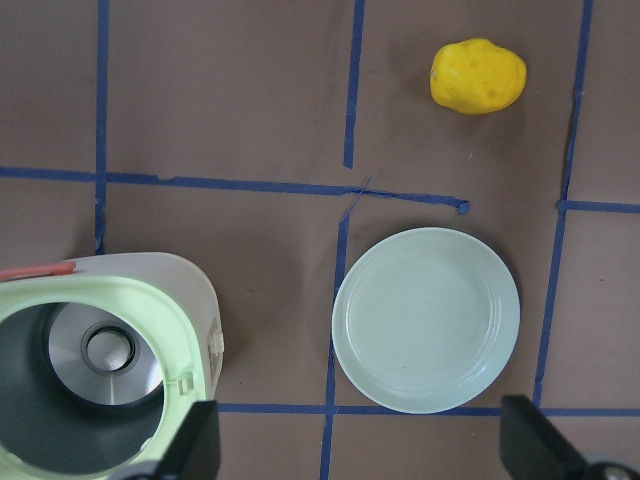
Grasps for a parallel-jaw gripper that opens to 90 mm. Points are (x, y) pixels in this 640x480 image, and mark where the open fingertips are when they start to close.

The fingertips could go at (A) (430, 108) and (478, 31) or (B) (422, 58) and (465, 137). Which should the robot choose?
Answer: A

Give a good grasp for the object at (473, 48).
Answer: [[455, 121], [490, 38]]

